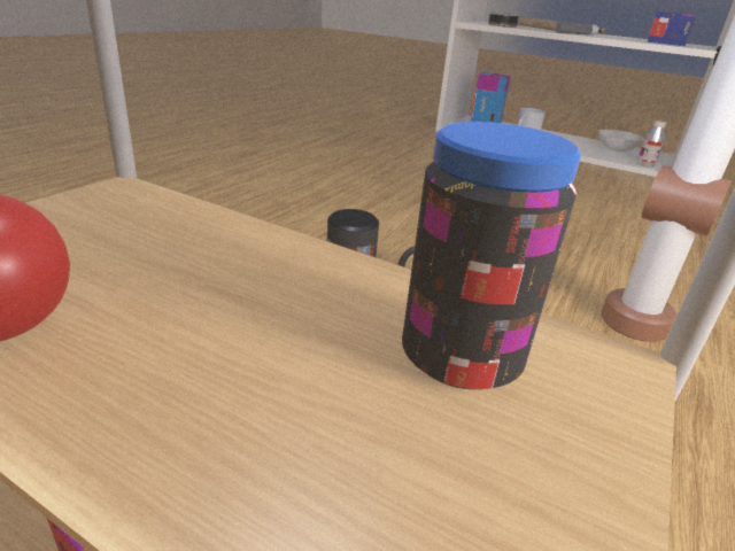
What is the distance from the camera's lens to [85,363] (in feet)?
0.88

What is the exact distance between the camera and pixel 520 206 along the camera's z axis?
0.21 metres

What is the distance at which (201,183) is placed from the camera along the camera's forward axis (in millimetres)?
1100

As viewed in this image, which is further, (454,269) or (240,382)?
(240,382)

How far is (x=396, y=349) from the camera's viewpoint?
11.74 inches

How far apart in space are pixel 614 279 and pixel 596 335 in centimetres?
59.8

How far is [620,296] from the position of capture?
738 mm

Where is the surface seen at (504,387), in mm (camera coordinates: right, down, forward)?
(75, 61, 276)

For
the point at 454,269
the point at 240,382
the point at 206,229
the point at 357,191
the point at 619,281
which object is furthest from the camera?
the point at 357,191

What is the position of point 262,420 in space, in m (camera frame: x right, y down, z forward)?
(-0.050, 0.069, 0.242)

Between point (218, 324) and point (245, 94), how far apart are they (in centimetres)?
184.6

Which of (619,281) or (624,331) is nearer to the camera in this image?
(624,331)

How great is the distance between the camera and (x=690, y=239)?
0.65m

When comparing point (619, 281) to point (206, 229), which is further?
point (619, 281)

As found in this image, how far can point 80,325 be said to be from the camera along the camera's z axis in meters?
0.29

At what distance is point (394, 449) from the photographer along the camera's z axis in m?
0.23

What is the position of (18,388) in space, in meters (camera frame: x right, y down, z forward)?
(-0.170, 0.055, 0.248)

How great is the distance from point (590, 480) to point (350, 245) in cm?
51.0

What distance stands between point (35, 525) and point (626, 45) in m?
1.55

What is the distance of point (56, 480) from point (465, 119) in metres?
1.78

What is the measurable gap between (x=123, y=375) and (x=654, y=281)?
0.66 metres

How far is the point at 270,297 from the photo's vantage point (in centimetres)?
33.6

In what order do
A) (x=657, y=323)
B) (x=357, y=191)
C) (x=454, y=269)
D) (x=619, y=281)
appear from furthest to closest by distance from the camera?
(x=357, y=191) → (x=619, y=281) → (x=657, y=323) → (x=454, y=269)
